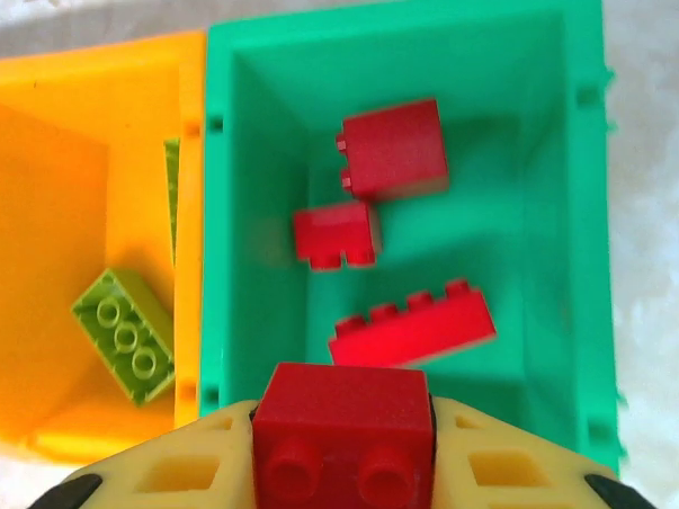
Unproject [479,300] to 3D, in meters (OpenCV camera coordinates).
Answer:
(0.053, 0.017, 0.167)

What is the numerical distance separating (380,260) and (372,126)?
0.06 meters

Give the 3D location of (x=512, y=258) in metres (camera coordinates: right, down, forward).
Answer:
(0.076, 0.002, 0.193)

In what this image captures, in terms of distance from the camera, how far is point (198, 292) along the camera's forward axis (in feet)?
0.48

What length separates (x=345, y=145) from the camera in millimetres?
183

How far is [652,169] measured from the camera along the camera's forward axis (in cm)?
18.2

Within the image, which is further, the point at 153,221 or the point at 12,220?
the point at 153,221

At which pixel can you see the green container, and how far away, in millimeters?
(223,210), 144 millimeters

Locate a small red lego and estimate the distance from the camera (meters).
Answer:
(344,434), 0.072 meters

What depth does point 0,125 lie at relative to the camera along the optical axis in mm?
191

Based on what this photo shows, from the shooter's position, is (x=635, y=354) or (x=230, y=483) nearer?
(x=230, y=483)

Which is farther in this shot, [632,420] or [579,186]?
[632,420]

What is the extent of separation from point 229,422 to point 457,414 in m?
0.04

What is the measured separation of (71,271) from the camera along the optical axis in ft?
0.74

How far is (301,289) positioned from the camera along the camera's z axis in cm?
20.6

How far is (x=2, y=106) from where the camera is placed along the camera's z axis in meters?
0.19

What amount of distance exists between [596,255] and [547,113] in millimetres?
54

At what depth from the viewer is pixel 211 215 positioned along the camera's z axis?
14.5 centimetres

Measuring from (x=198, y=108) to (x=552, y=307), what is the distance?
0.13 meters
